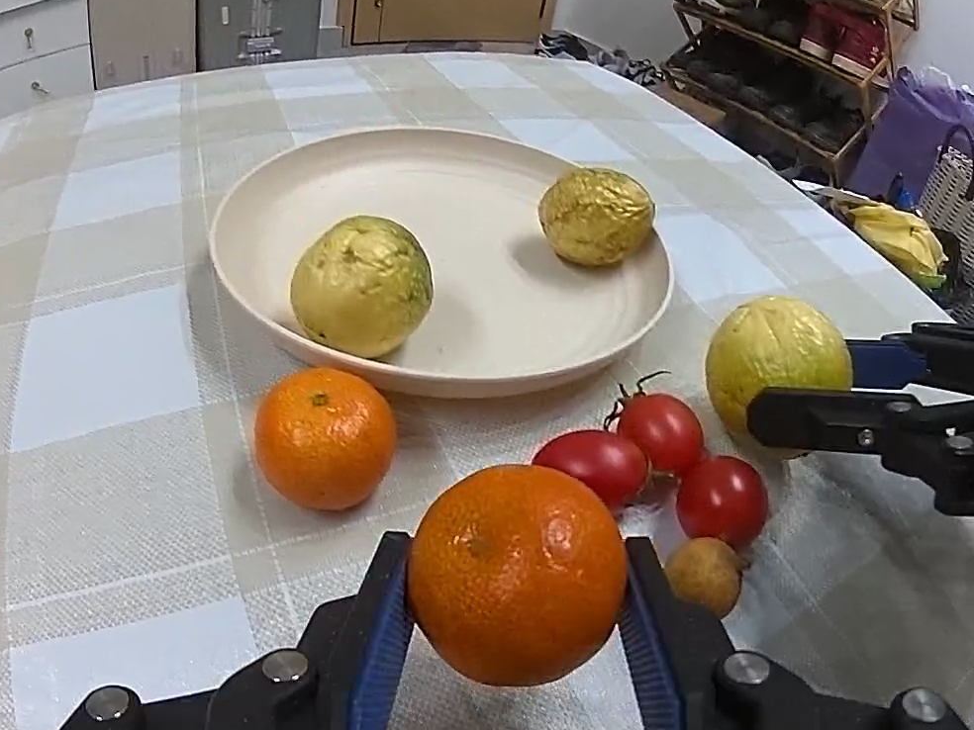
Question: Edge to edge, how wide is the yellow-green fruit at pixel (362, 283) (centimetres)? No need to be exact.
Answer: About 5 centimetres across.

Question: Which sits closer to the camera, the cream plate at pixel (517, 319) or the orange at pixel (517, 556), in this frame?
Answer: Closer: the orange

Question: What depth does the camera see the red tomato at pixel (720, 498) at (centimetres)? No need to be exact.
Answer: About 17 centimetres.

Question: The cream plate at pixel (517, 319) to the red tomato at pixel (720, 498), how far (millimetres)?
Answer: Roughly 113 millimetres.

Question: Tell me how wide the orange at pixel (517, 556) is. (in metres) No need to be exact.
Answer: I'd estimate 0.04 metres.

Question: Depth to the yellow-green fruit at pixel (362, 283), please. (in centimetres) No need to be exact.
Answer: The depth is 18 centimetres.

